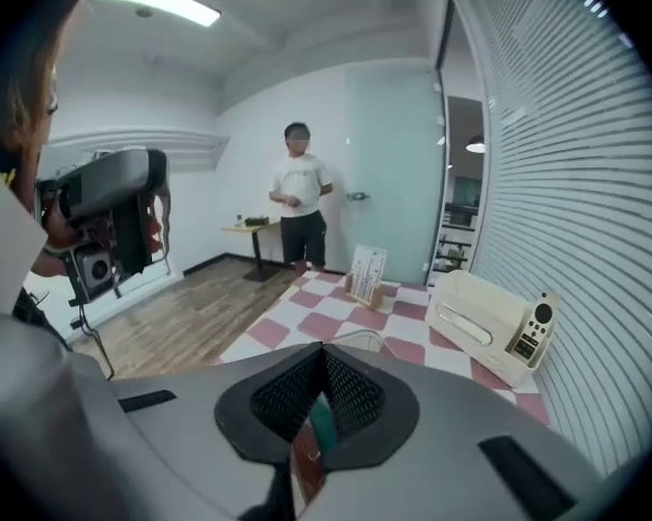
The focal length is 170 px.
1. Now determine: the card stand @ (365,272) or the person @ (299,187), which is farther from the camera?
person
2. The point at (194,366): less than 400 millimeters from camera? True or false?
false
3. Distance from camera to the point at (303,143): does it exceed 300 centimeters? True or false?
false
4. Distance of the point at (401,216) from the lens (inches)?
61.2
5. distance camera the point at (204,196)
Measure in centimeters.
223.1
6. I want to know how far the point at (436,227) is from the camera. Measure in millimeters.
1457
